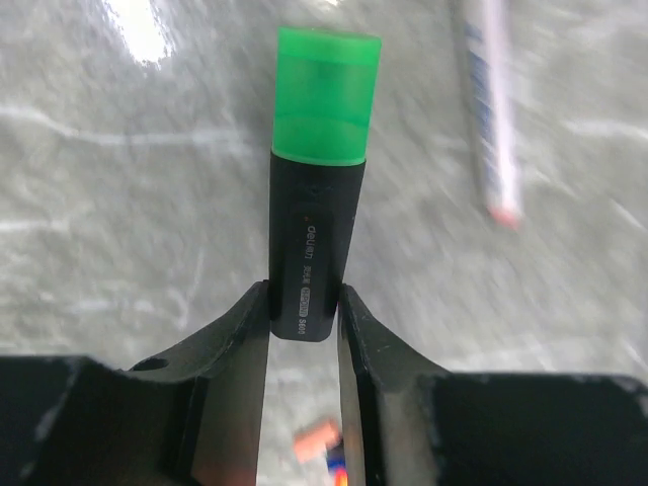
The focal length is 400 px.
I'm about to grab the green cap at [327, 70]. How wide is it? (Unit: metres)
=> 0.024
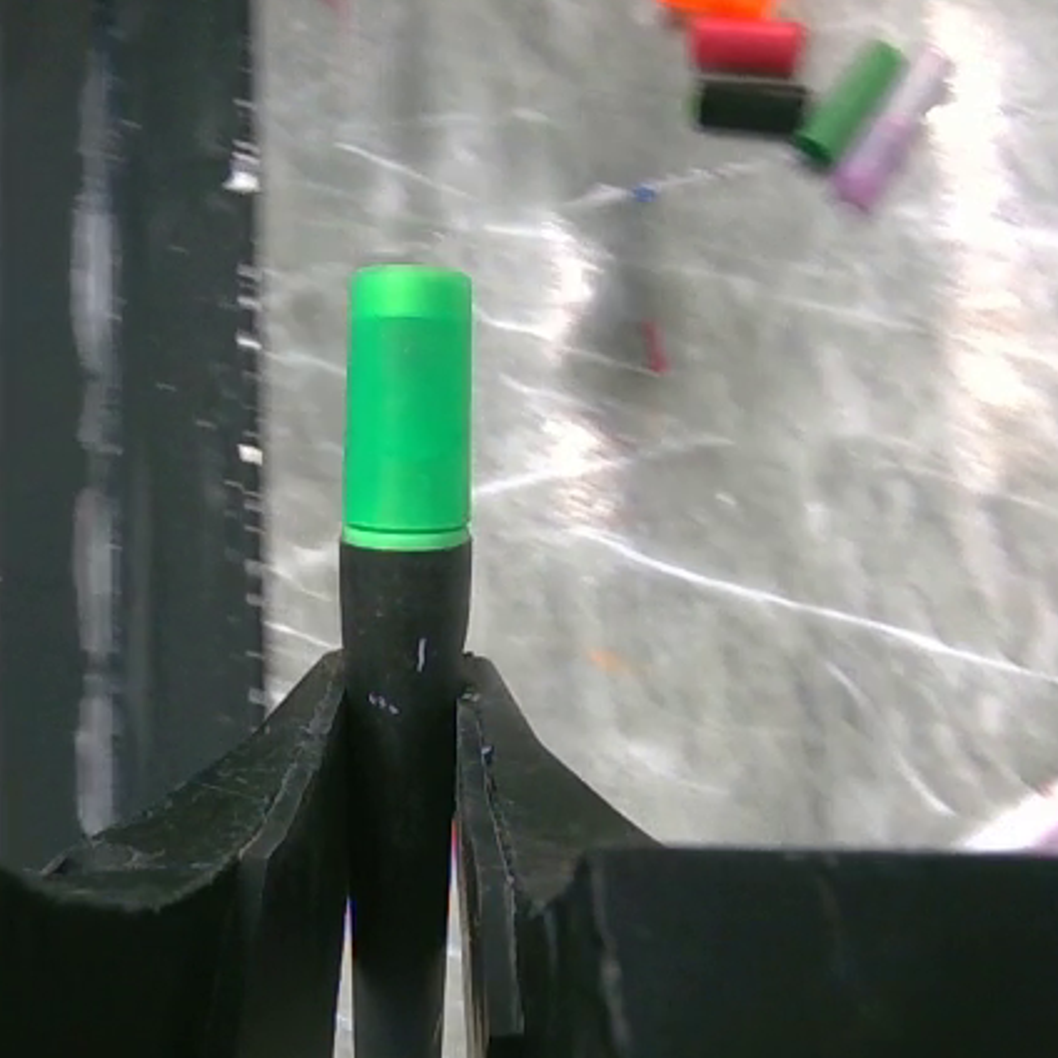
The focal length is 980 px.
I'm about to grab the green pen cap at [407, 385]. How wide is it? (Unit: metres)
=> 0.014
